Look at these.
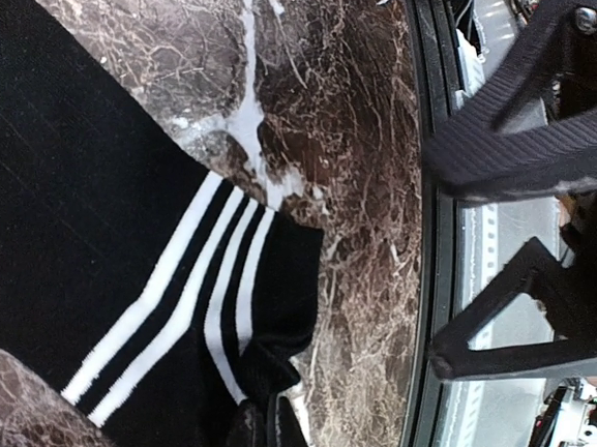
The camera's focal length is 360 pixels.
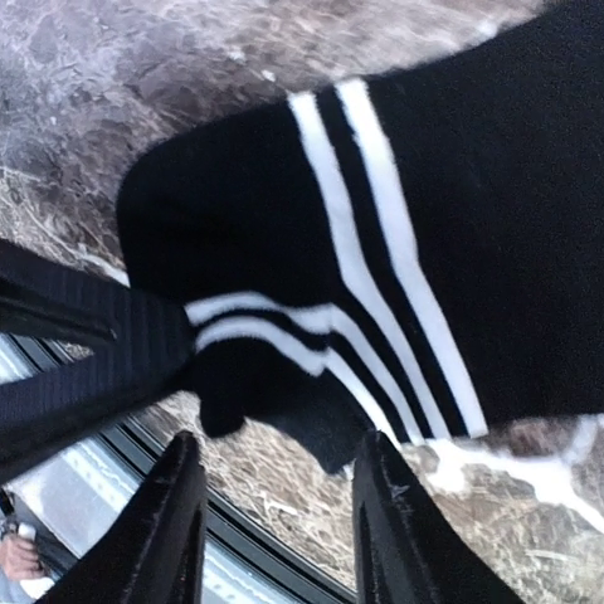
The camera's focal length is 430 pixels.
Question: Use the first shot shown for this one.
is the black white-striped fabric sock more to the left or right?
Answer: left

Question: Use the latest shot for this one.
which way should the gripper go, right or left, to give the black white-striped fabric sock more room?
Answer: left

